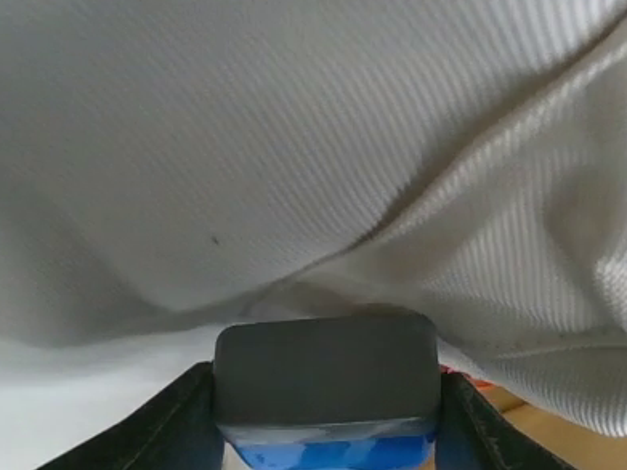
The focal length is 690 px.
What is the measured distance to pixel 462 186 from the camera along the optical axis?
0.392 ft

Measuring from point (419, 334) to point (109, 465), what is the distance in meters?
0.062

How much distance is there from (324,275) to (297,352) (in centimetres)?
1.6

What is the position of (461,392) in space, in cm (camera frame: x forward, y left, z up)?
(11.8, -2.6, -2.7)

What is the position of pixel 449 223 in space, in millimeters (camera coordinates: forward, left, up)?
(125, -25, 2)

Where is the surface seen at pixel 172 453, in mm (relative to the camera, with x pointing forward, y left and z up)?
(98, 20, -31)

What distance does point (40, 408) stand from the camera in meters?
0.167

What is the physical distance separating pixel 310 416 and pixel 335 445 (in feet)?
0.053

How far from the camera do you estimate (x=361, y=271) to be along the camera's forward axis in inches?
5.32

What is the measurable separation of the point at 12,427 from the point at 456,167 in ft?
0.408

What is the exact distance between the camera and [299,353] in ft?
0.425

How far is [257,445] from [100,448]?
0.151ft

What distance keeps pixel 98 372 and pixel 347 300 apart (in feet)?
0.203

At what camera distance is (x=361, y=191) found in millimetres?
121

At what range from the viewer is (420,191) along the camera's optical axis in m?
0.123

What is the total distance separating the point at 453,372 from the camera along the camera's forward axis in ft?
0.422

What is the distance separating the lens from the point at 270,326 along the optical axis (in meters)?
0.131

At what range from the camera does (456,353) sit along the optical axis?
0.478 feet
